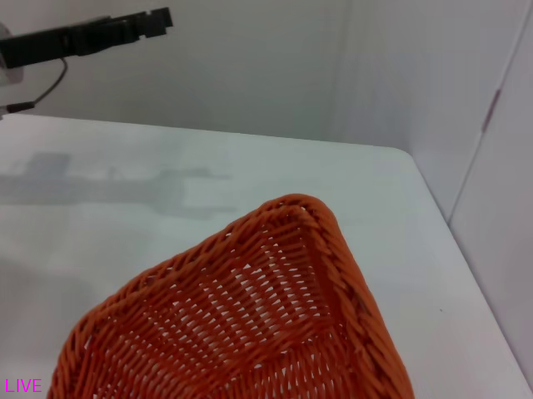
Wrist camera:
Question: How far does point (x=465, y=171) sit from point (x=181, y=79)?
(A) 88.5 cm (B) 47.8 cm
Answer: (B)

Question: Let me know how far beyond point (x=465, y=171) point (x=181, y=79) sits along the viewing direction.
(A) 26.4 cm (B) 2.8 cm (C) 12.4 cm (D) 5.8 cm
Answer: (A)

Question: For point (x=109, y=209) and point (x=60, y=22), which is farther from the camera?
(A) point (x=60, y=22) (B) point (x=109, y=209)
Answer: (A)

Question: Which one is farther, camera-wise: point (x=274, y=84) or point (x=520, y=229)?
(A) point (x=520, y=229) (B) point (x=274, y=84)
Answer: (B)

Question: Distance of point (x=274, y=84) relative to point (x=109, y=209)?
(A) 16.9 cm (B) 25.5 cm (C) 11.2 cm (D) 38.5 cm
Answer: (D)

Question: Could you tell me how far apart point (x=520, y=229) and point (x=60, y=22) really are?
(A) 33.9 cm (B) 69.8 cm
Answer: (B)

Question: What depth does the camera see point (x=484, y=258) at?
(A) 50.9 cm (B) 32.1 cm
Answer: (A)

